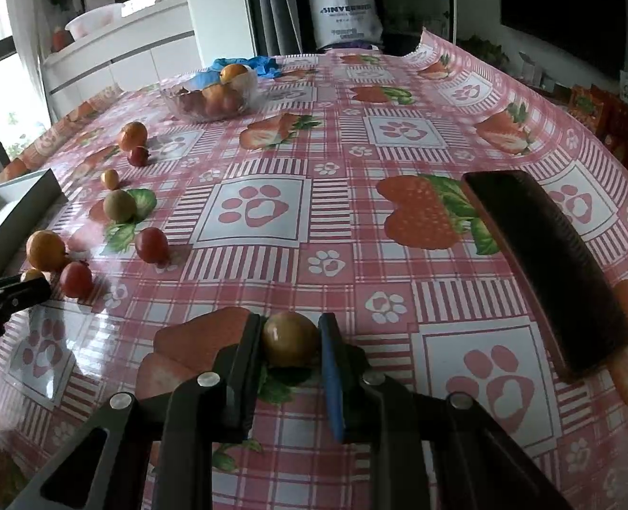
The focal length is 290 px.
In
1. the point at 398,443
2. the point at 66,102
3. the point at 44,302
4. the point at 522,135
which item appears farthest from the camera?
the point at 66,102

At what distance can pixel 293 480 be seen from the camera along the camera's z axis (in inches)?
3.48

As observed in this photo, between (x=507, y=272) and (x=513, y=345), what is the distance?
0.048 metres

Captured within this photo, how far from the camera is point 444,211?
0.606 ft

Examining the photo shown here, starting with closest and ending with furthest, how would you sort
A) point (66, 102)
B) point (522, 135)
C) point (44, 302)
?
point (44, 302)
point (522, 135)
point (66, 102)

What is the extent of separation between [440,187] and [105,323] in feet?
0.805

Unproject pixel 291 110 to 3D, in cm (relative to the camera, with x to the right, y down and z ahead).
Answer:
(-2.4, -17.1, 31.6)

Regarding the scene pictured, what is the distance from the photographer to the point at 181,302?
0.147m

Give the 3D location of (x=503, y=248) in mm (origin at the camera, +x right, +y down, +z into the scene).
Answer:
(119, -3, 156)

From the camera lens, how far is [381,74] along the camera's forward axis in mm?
430

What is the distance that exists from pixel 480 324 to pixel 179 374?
14.9cm

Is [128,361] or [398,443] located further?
[128,361]

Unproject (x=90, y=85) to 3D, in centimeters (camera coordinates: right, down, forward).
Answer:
(-130.5, -102.1, 113.4)

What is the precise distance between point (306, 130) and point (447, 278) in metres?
0.202

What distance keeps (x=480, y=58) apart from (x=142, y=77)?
2.171 m

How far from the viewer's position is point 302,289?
0.150 meters

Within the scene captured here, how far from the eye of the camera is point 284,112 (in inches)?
12.31

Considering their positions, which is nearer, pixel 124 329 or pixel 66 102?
pixel 124 329

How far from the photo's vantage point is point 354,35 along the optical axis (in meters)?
1.070

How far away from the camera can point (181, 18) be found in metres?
0.978

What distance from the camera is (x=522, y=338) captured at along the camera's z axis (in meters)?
0.120

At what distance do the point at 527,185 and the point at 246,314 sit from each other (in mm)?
225

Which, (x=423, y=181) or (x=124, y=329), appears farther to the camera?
(x=423, y=181)
